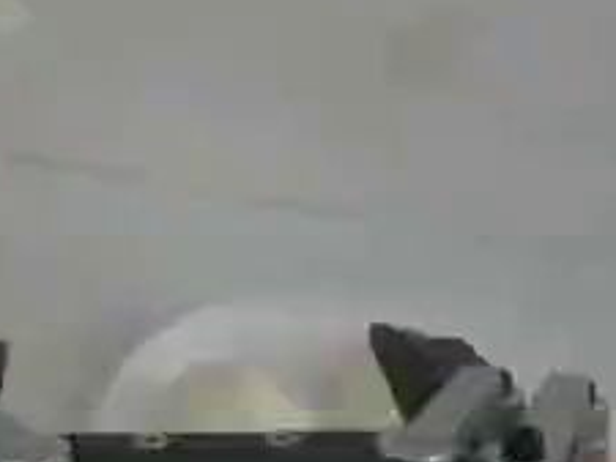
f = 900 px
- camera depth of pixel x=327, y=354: 0.48 m
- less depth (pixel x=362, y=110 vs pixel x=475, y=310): pixel x=475, y=310
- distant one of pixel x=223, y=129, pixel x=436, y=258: pixel x=223, y=129
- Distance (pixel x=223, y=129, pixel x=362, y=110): 0.11 m
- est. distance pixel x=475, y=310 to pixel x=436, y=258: 0.08 m
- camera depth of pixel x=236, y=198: 0.71 m
